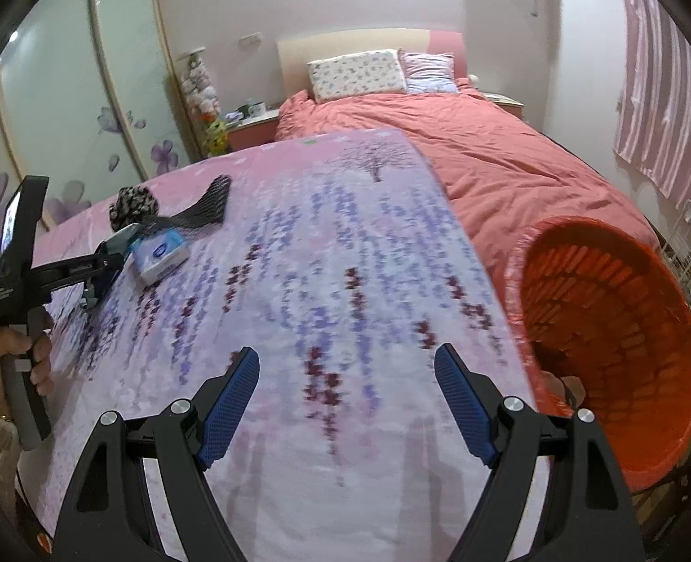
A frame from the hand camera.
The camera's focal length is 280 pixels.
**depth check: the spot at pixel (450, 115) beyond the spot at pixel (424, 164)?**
yes

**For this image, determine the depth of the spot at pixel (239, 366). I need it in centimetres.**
9.6 cm

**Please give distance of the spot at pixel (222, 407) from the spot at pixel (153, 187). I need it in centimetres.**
48.5 cm

